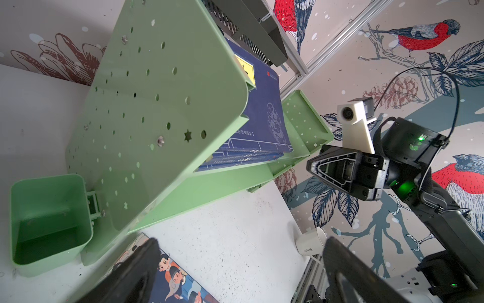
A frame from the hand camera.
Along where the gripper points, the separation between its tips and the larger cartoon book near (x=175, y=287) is 111 millimetres.
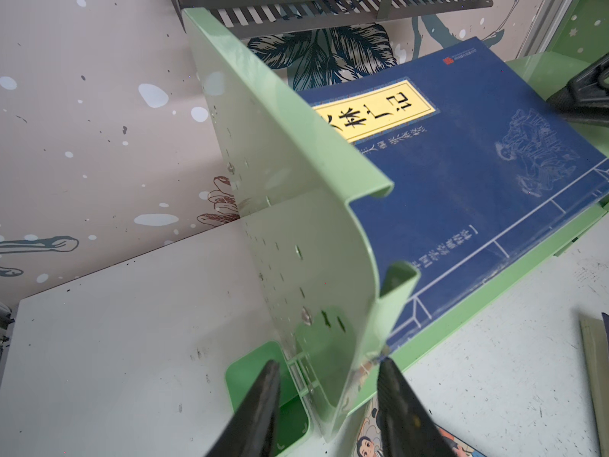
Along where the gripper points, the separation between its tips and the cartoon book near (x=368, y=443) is 92 millimetres.
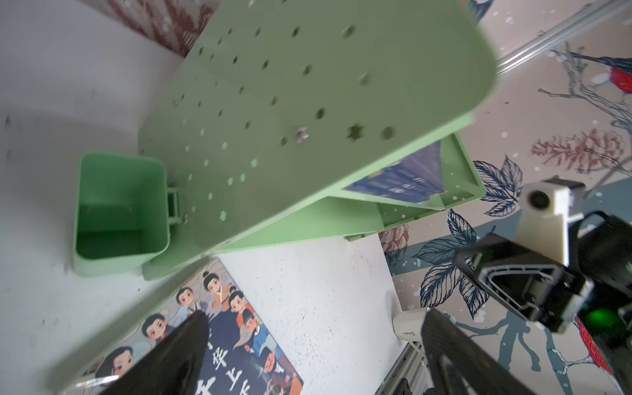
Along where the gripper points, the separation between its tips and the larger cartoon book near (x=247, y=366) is 108 millimetres.
